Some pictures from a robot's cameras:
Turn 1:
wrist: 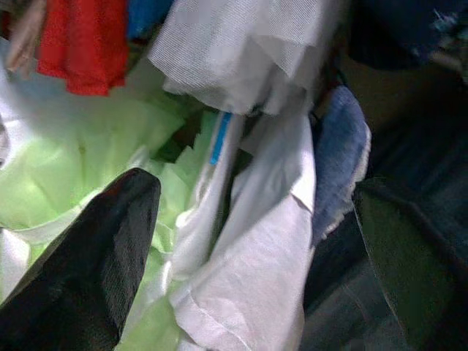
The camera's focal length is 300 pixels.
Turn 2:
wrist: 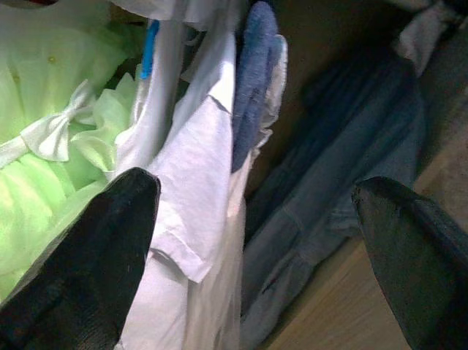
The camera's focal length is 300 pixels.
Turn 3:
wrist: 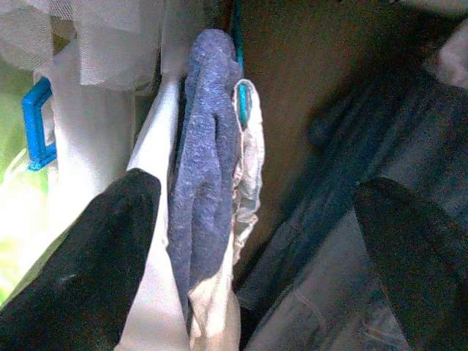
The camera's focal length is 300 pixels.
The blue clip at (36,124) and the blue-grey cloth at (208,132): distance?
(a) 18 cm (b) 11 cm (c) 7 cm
(b)
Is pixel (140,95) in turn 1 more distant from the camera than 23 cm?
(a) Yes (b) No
(a)
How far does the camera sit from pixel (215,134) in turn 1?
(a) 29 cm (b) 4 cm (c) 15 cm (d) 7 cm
(a)
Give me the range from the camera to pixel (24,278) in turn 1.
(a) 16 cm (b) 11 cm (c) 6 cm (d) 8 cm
(c)
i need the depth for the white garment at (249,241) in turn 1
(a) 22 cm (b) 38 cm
(a)
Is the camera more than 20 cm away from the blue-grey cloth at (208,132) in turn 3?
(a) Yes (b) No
(b)
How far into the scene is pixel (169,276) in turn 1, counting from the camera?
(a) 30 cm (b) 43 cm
(a)
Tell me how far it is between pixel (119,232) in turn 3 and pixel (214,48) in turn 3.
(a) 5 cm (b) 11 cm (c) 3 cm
(b)
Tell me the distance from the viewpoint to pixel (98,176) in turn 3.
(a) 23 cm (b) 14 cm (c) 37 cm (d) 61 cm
(a)
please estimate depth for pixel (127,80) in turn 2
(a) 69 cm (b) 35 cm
(b)
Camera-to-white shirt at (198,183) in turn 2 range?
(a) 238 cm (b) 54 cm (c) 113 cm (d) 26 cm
(d)
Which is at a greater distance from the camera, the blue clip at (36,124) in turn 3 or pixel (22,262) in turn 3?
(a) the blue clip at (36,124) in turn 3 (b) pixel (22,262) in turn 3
(b)
